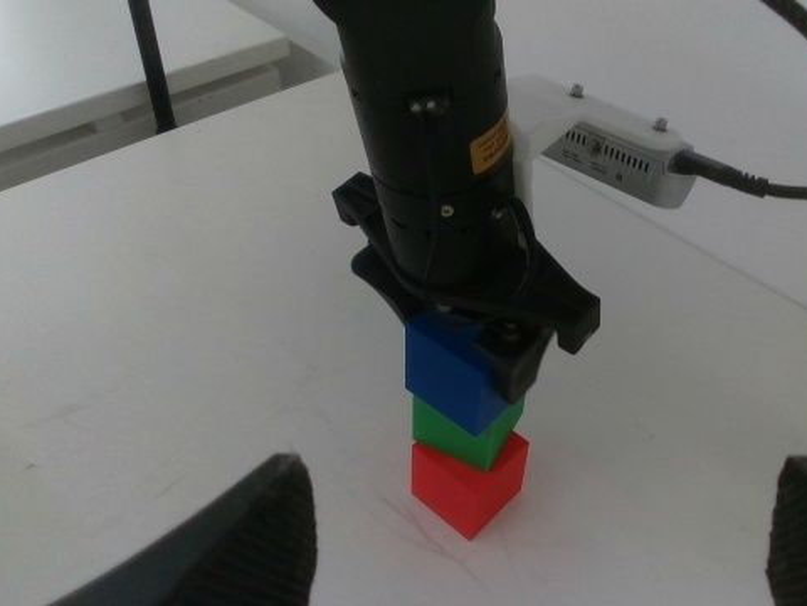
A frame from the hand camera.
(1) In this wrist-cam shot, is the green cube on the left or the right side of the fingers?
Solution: I'd say left.
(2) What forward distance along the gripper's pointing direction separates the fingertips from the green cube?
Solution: Around 266 millimeters to go.
